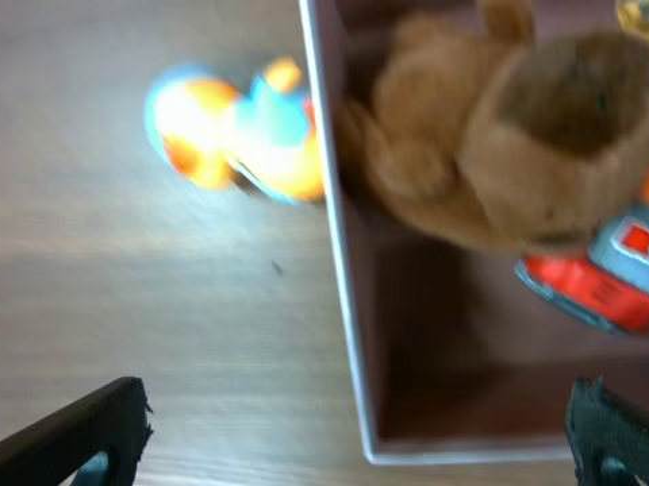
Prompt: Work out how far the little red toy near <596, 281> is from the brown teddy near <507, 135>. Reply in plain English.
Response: Just about 0.08 metres.

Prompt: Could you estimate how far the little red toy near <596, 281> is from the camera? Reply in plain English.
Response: Approximately 0.16 metres.

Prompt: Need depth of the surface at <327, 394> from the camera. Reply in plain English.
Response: The surface at <327, 394> sits about 0.25 metres away.

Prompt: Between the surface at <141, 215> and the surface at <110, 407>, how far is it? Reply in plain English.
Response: About 0.21 metres, straight-line.

